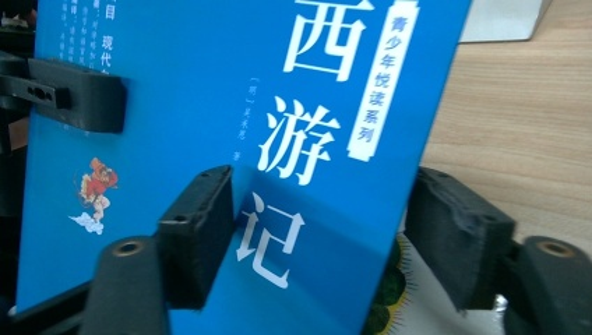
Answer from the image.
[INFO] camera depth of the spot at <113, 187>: 0.13 metres
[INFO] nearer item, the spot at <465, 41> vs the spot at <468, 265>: the spot at <468, 265>
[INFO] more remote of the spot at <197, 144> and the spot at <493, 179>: the spot at <493, 179>
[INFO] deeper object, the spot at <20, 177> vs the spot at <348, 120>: the spot at <20, 177>
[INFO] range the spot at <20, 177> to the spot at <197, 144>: 0.14 metres
